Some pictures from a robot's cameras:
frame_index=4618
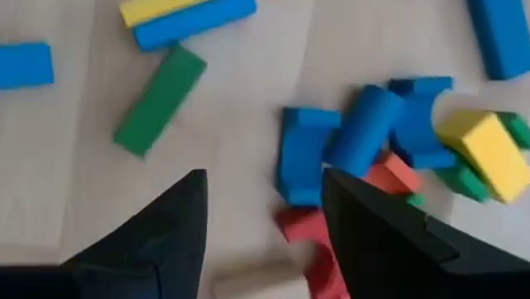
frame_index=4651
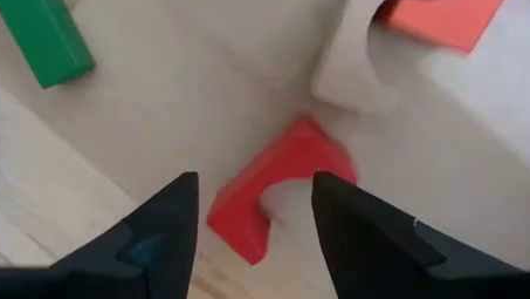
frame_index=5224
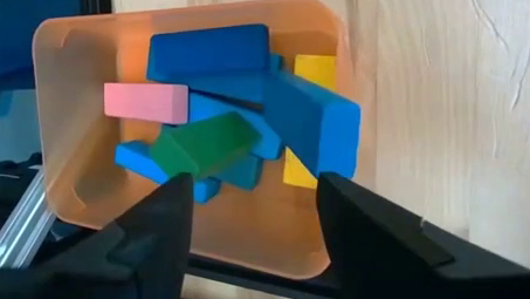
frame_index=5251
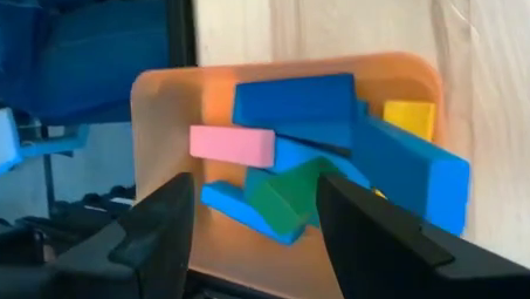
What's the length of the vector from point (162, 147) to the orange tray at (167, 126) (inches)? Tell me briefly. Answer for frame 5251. Best guess: 0.6 inches.
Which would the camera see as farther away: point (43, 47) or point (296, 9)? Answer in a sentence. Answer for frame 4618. Point (296, 9) is further away.
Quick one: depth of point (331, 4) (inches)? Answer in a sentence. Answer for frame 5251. I'd say 9.4 inches.
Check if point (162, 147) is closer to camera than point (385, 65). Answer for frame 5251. nope
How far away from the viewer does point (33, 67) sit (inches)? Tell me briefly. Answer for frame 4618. Roughly 8.2 inches.
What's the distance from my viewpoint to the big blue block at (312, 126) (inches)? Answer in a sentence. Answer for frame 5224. It's 5.6 inches away.
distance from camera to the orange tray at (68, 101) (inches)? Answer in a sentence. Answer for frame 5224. It's about 9.3 inches away.
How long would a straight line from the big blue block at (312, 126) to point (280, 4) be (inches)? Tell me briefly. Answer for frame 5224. Just about 2.5 inches.
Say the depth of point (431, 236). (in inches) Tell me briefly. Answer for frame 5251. About 2.8 inches from the camera.
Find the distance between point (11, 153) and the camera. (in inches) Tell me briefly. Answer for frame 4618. Roughly 8.9 inches.
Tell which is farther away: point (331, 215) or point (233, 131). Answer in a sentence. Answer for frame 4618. Point (233, 131) sits farther back.
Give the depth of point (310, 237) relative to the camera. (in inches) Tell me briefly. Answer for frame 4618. Somewhere near 10.0 inches.
